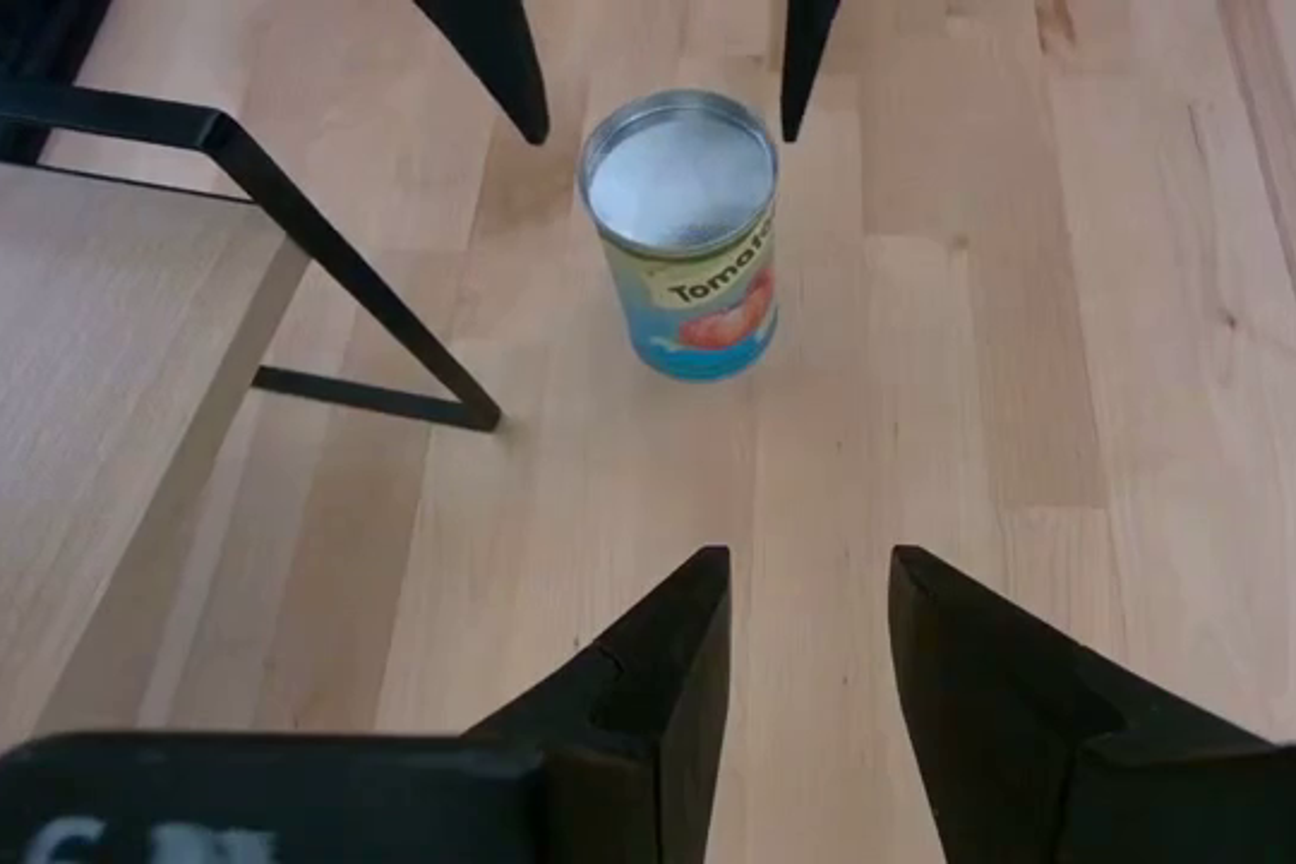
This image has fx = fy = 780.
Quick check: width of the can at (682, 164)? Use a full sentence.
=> The breadth of the can at (682, 164) is about 2 in.
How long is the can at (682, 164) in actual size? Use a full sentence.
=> The real-world length of the can at (682, 164) comes to approximately 4 in.
